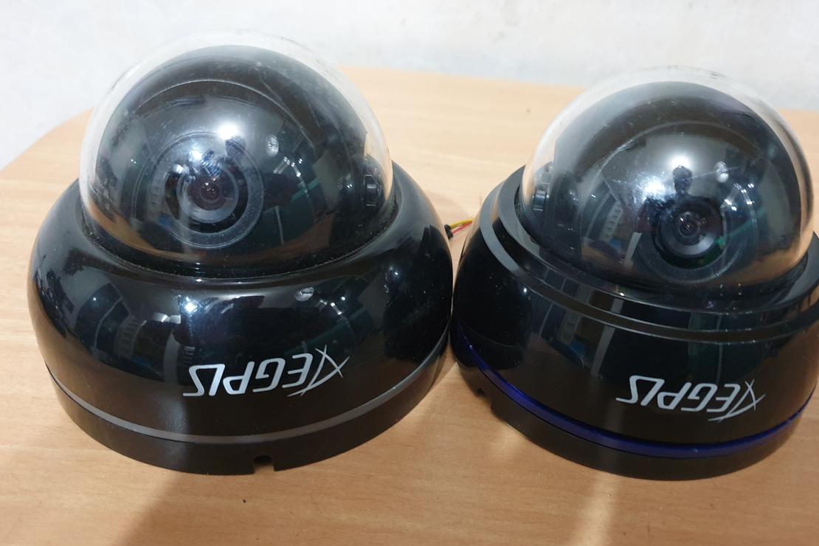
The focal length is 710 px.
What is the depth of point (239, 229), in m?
0.15
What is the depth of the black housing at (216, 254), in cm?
19.3
